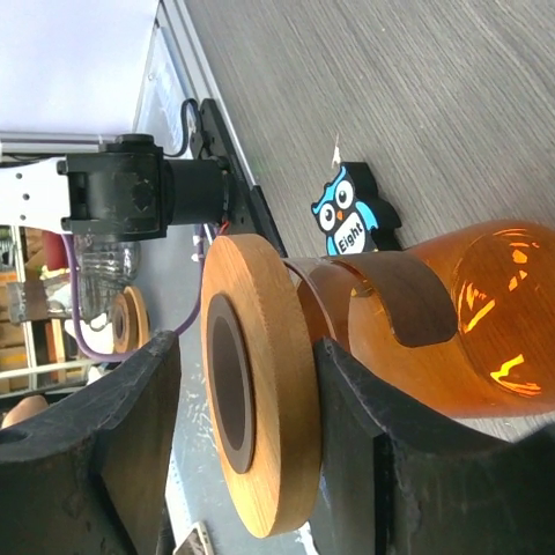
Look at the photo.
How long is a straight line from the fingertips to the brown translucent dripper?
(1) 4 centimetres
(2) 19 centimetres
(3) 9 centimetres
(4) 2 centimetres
3
